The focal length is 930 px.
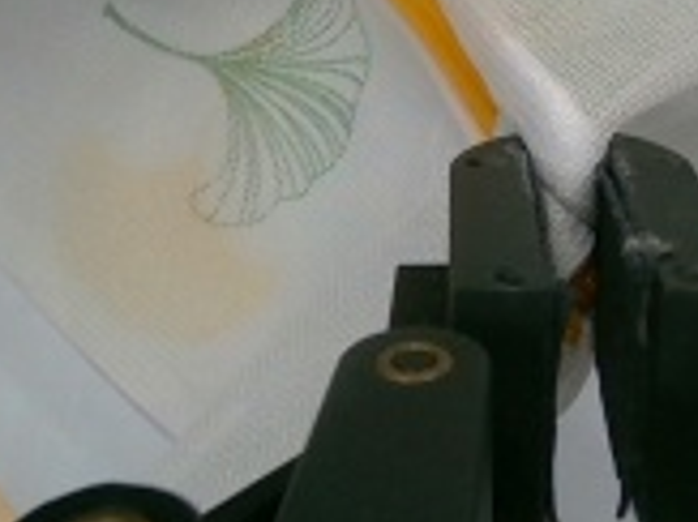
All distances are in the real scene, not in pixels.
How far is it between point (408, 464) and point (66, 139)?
0.154 meters

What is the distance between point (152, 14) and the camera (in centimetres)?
20.0

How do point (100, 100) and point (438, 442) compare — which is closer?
point (438, 442)

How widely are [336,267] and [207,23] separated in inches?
2.40

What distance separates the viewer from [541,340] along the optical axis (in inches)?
3.05

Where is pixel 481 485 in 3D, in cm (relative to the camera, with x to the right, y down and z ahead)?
(0.9, 1.4, 6.0)

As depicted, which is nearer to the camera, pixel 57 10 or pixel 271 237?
pixel 271 237

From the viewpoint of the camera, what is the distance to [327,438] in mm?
65

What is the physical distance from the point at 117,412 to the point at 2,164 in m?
0.059

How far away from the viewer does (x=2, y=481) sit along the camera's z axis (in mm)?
189

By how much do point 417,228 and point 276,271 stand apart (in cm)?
2.7

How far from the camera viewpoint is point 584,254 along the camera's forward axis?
0.320ft

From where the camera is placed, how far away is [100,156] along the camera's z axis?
7.67 inches

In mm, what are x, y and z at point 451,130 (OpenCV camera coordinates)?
(19, -24, 170)

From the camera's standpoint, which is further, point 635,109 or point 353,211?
point 353,211

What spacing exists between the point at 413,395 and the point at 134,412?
0.392 feet

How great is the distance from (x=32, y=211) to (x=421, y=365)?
142 mm

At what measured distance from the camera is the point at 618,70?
11.3cm

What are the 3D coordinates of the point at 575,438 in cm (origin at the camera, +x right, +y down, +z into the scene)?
(3.6, 2.8, 14.6)

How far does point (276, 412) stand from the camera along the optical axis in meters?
0.168

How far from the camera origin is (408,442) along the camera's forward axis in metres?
0.064

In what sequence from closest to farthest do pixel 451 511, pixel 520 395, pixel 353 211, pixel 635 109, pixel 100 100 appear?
pixel 451 511 < pixel 520 395 < pixel 635 109 < pixel 353 211 < pixel 100 100

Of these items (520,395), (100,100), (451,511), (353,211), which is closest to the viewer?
(451,511)
